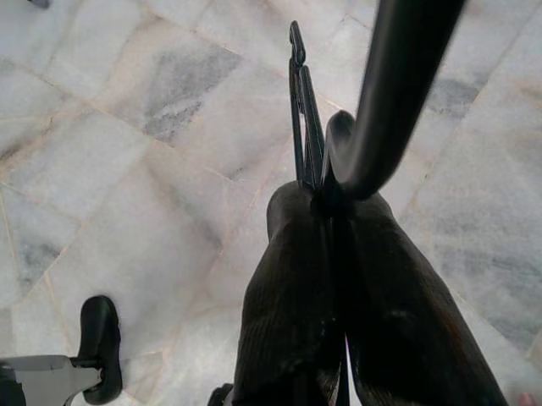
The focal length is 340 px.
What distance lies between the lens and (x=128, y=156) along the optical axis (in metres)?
0.713

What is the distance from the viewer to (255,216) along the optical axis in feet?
2.214

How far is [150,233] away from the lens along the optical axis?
68.3cm

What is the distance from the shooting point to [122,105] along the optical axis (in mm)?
733

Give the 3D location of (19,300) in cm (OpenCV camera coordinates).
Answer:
(-50.0, 20.2, 67.7)

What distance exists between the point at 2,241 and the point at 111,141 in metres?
0.298

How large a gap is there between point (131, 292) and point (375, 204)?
2.242ft

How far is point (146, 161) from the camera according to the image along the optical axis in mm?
709

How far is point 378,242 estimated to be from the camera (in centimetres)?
6.6

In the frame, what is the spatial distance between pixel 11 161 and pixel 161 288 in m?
0.430

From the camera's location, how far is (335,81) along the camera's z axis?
28.04 inches

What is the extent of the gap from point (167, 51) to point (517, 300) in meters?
0.859

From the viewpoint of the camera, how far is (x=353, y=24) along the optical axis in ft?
2.401

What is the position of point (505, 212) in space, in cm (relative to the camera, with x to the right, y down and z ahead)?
(44.7, 2.7, 65.4)

